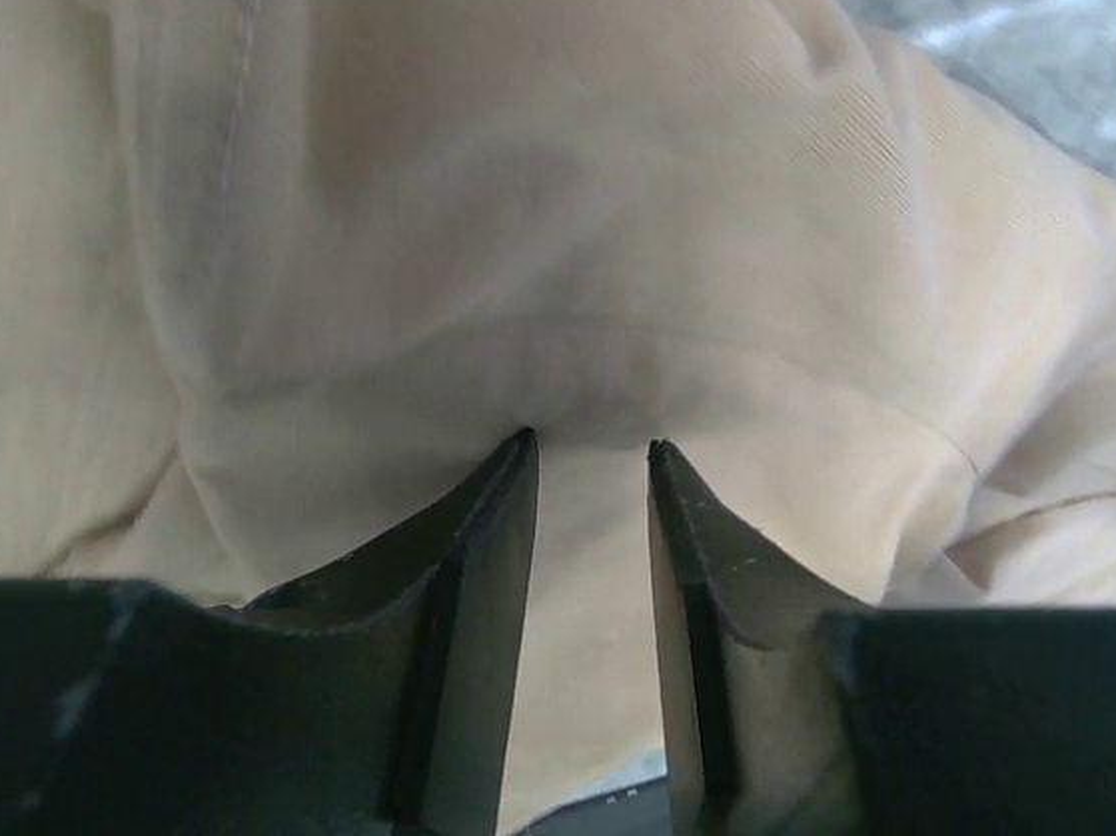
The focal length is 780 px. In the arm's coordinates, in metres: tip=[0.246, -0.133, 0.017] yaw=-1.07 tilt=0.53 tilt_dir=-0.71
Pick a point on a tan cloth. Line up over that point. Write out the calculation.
Tan cloth: at (382, 172)
Going straight down, the gripper lands at: (587, 450)
Gap right in the image ~ -0.027 m
Gap up in the image ~ 0.063 m
Image right, in the arm's axes = (cos(yaw), sin(yaw)) = (cos(-1.07), sin(-1.07)) = (0.480, -0.877)
Image up, in the arm's axes = (-sin(yaw), cos(yaw)) = (0.877, 0.480)
Move = gap right * image right + gap up * image up = -0.027 * (0.480, -0.877) + 0.063 * (0.877, 0.480) = (0.042, 0.054) m
New position = tip + move = (0.246, -0.133) + (0.042, 0.054) = (0.288, -0.079) m
Length of the move = sqrt(0.042**2 + 0.054**2) = 0.068 m
Lined up to begin with (within 0.02 m)? 0.068 >= 0.02, so no
